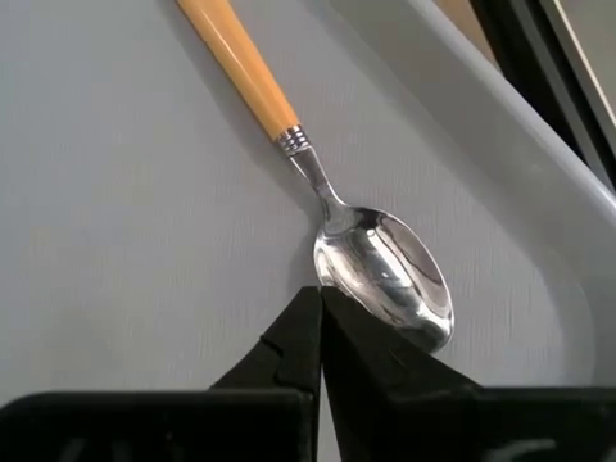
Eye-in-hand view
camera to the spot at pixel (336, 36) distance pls 19 cm from the camera.
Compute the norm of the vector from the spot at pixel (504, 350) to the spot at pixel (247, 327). Just about 11 cm.
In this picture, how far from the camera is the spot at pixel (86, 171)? I'd say 16 cm.
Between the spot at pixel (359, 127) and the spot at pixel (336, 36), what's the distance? ~4 cm
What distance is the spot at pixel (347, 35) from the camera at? The depth is 19 cm.
